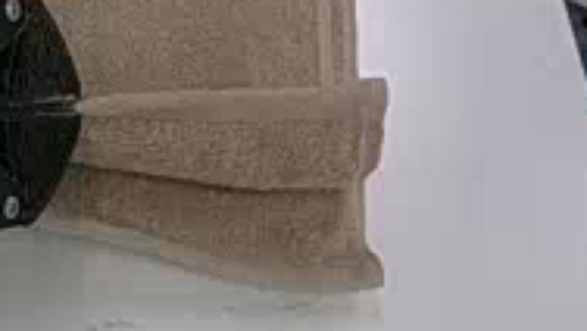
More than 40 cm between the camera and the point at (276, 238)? No.
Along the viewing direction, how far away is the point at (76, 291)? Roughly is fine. 22 cm.
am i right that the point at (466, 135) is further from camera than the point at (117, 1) Yes.
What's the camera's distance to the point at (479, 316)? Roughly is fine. 32 cm.
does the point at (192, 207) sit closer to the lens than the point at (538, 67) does Yes.
